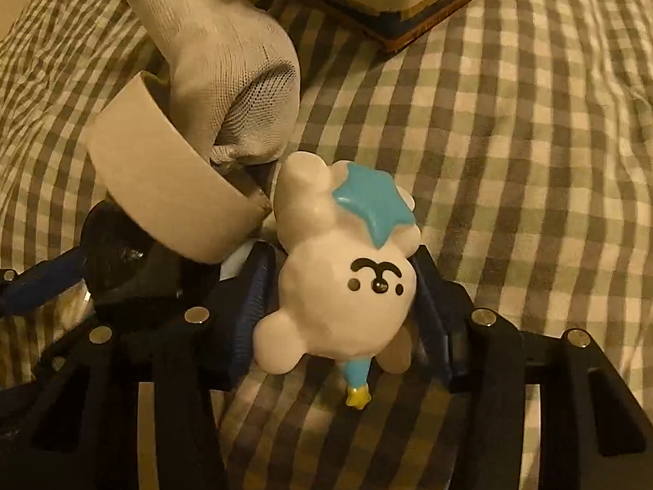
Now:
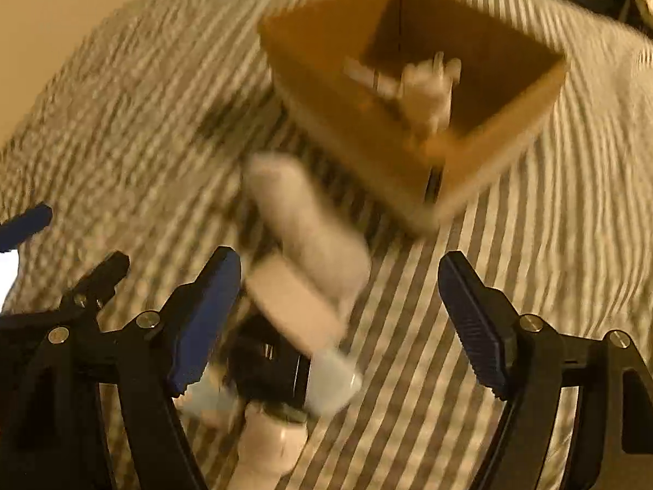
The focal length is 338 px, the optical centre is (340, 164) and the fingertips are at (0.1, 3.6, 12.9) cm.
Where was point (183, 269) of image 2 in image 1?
[70, 141]
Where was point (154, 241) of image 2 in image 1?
[48, 117]
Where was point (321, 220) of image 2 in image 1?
[210, 6]
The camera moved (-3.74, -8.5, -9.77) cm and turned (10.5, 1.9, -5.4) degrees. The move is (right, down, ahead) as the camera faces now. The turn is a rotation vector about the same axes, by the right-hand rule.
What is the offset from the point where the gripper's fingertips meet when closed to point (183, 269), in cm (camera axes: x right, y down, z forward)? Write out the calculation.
Same point in image 1: (70, 141)
Lens distortion: too large to triangulate
Depth: about 24.7 cm
Right of the camera: about -12.9 cm
Down from the camera: about 8.6 cm
From the fingertips = (right, down, depth) - fingertips = (-12.9, 8.6, 24.7) - (0.1, 3.6, 12.9) = (-13.0, 5.0, 11.8) cm
Between the fingers? no
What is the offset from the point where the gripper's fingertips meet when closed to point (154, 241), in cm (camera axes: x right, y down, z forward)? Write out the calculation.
Same point in image 1: (48, 117)
Lens distortion: too large to triangulate
Depth: about 25.5 cm
Right of the camera: about -16.1 cm
Down from the camera: about 6.6 cm
From the fingertips = (right, down, depth) - fingertips = (-16.1, 6.6, 25.5) - (0.1, 3.6, 12.9) = (-16.2, 3.0, 12.6) cm
Between the fingers? no
